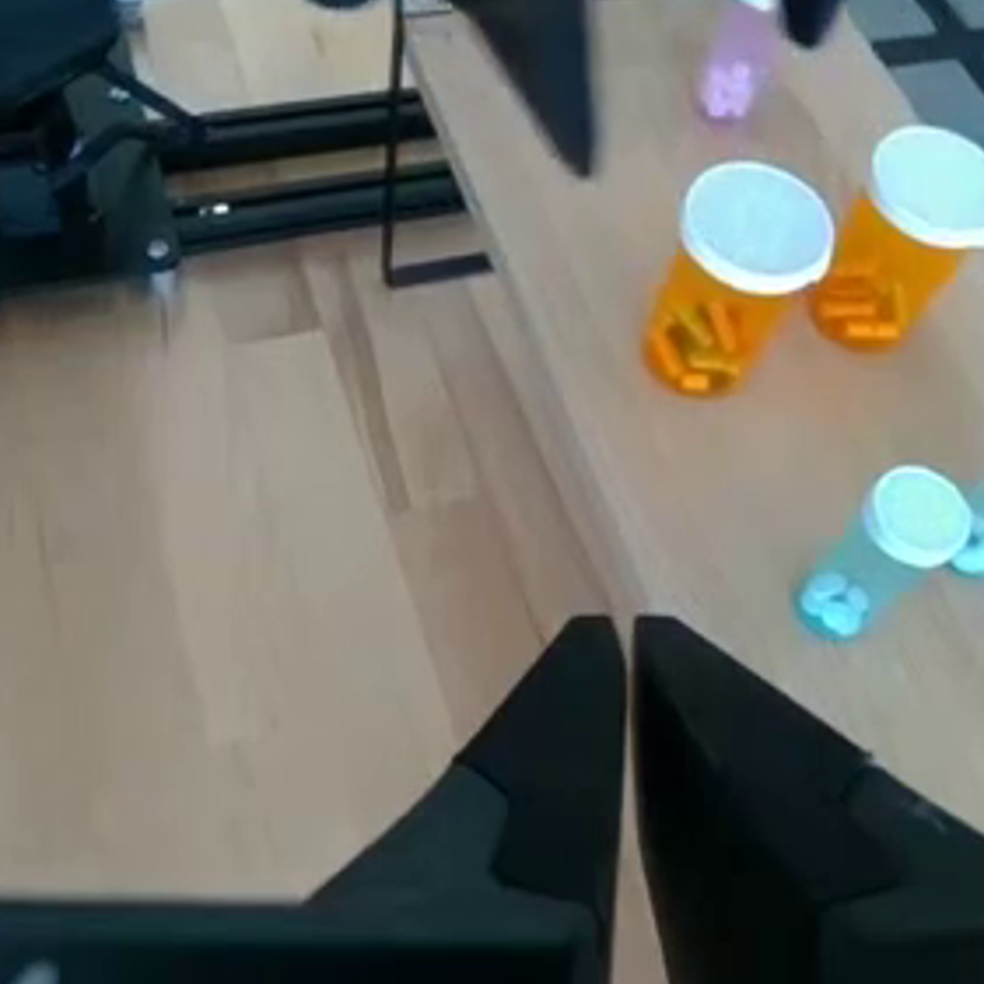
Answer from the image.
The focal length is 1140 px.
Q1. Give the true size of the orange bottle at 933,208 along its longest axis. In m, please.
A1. ~0.076 metres

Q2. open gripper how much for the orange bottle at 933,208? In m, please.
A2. ~0.039 metres

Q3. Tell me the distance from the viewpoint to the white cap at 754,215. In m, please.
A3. ~0.339 metres

